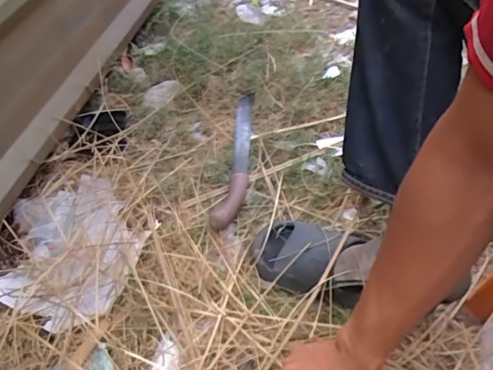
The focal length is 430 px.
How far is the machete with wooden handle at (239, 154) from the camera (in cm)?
86.2
